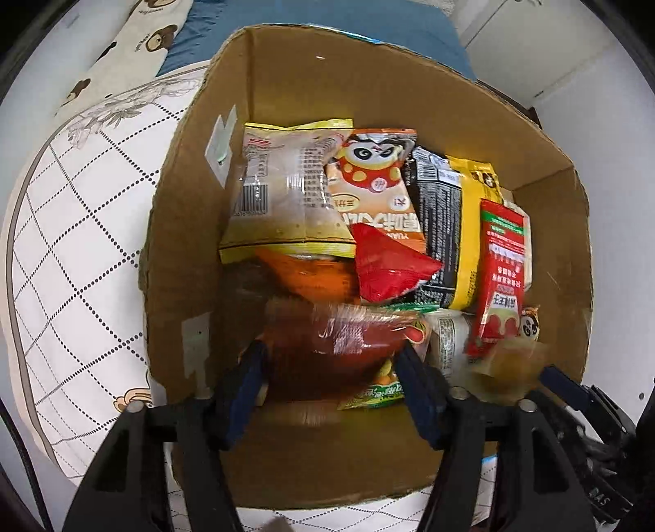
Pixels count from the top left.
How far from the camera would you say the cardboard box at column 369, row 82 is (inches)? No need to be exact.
5
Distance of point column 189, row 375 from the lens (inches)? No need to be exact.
4
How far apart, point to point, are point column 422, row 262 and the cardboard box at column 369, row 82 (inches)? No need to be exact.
5
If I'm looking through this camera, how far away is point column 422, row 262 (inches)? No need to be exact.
7
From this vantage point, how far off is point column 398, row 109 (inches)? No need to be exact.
6
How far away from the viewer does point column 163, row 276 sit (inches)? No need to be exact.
3
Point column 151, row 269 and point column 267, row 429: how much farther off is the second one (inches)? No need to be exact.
3
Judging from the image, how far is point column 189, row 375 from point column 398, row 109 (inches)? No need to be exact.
9
